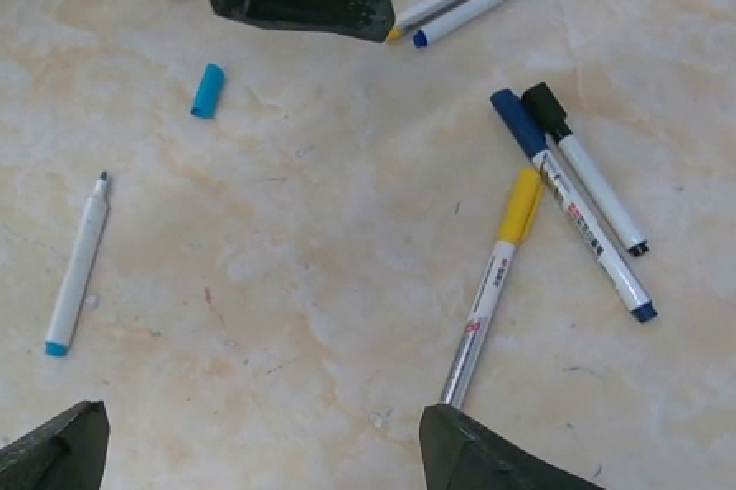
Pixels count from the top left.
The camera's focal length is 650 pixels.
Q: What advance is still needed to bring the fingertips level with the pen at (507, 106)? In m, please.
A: Something like 0.229 meters.
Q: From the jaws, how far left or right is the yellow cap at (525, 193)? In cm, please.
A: Looks like 12.8 centimeters right.
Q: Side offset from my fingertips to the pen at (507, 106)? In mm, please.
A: Approximately 124 millimeters right.
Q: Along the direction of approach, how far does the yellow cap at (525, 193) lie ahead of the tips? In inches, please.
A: Still 7.2 inches.
